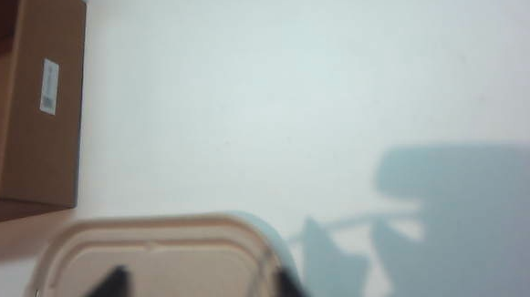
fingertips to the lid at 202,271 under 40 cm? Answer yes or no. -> yes
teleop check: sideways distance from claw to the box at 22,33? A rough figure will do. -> Estimate: 15 cm left.
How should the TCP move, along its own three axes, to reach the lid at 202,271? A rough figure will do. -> Move the gripper 2 cm left, 13 cm down and 11 cm forward.
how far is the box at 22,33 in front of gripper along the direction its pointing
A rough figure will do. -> Estimated 21 cm.
